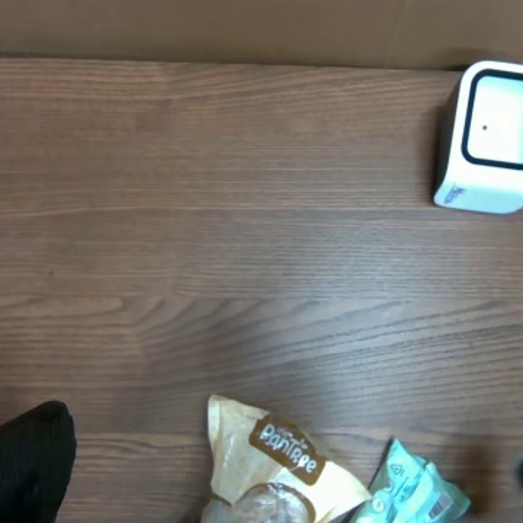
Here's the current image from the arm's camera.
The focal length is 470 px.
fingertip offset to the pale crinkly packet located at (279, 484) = Left 3.0 cm; down 25.6 cm; forward 19.3 cm.
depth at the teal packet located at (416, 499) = 40.6 cm.
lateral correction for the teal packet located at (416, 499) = Right 8.6 cm.
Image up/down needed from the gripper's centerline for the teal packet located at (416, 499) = Down.
